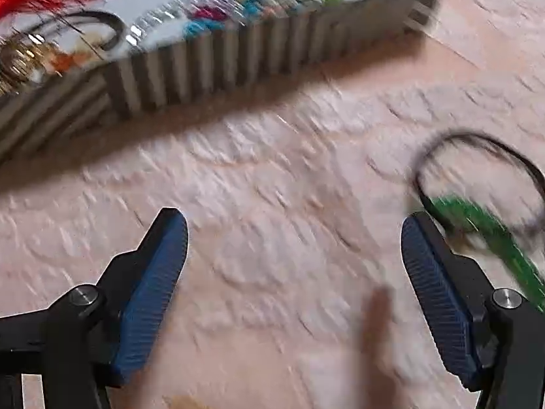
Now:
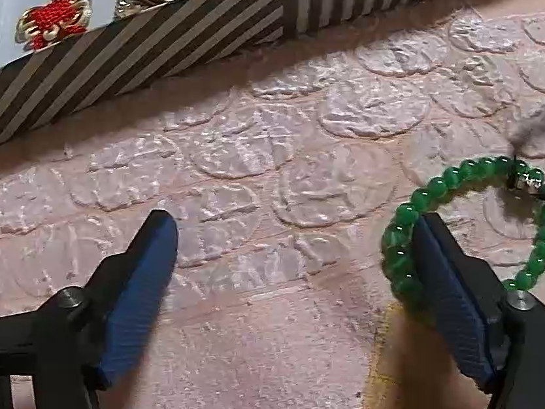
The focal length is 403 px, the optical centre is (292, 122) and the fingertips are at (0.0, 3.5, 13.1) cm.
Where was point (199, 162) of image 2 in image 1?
[33, 245]
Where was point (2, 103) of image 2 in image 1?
out of view
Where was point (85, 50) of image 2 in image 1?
out of view
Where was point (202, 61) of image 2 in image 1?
[46, 144]
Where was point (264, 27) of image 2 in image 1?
[96, 112]
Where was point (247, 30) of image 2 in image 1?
[81, 117]
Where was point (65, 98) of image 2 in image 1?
out of view
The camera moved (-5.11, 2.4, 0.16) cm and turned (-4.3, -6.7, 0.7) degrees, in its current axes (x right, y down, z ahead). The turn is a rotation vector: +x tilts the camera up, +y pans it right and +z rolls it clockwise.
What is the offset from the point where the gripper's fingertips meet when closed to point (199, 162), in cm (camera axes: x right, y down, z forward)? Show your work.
Same point in image 1: (33, 245)
Lens distortion: too large to triangulate
Depth ≈ 13.6 cm
Right of the camera = (x - centre x) * depth / focal length = (199 - 292) * 13.6 / 403 = -3.1 cm
Down from the camera = (y - centre y) * depth / focal length = (162 - 122) * 13.6 / 403 = 1.3 cm
Offset = (right, down, depth) - fingertips = (-3.1, 1.3, 13.6) - (0.0, 3.5, 13.1) = (-3.1, -2.2, 0.5) cm
Would the fingertips close on that exact spot? no
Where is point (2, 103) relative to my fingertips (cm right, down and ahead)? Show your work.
Same point in image 1: out of view, so can't triangulate
Depth ≈ 12.5 cm
Right of the camera ≈ -11.1 cm
Down from the camera ≈ -0.7 cm
Offset = (right, down, depth) - fingertips = (-11.1, -0.7, 12.5) - (0.0, 3.5, 13.1) = (-11.1, -4.2, -0.6) cm
Would the fingertips close on that exact spot? no
